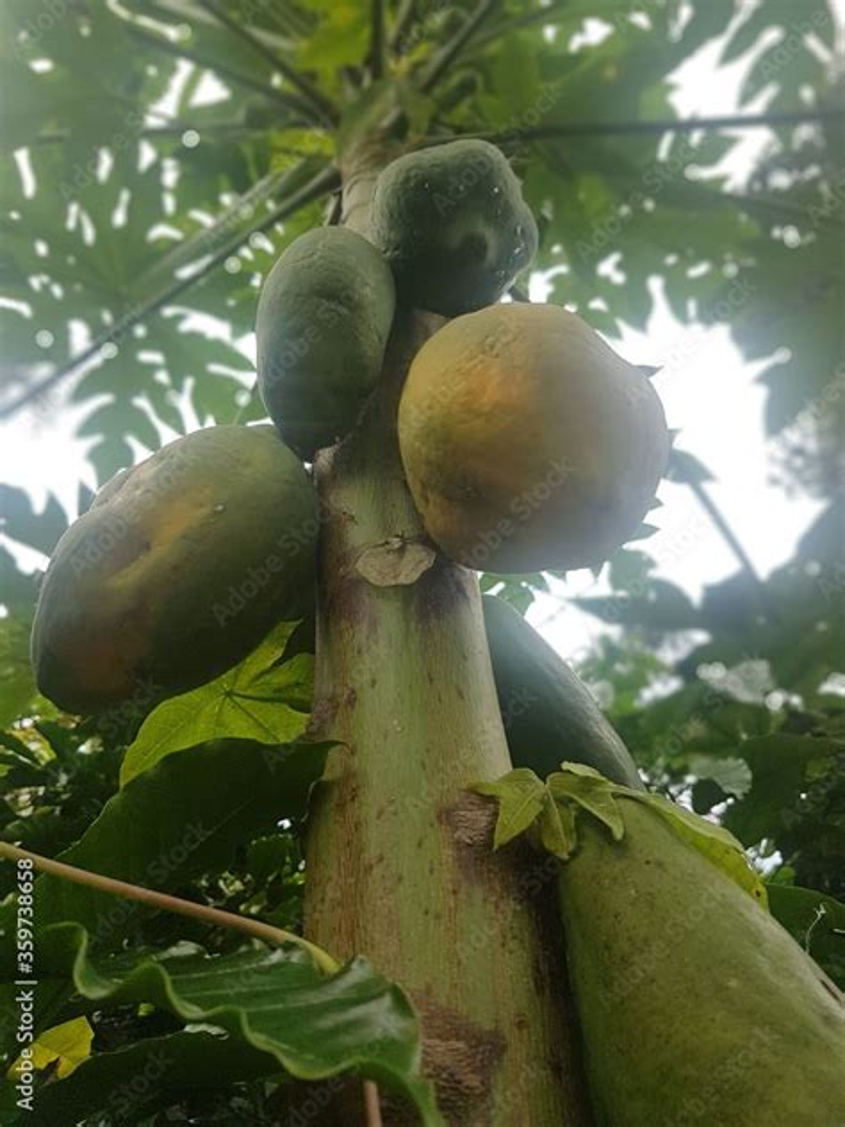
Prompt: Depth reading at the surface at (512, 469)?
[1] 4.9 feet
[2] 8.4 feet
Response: 1

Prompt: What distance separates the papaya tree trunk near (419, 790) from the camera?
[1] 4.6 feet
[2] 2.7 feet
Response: 1

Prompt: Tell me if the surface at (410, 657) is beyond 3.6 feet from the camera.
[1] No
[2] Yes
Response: 2

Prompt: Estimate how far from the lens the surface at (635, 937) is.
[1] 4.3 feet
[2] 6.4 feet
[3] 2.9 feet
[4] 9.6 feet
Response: 1

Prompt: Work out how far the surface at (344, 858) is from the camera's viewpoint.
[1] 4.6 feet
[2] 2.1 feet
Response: 1

